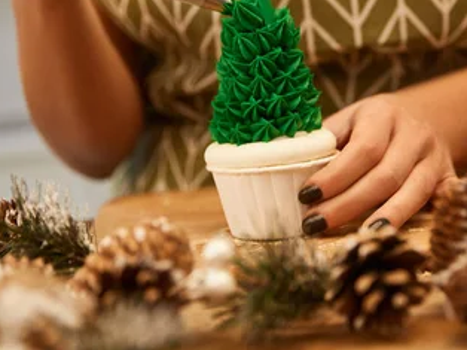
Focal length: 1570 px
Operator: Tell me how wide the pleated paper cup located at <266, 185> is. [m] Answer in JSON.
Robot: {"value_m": 0.070}
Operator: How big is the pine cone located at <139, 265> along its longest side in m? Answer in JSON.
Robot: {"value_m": 0.052}
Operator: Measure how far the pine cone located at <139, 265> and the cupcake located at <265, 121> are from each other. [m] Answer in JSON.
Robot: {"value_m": 0.180}
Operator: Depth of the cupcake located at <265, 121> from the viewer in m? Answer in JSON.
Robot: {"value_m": 0.822}
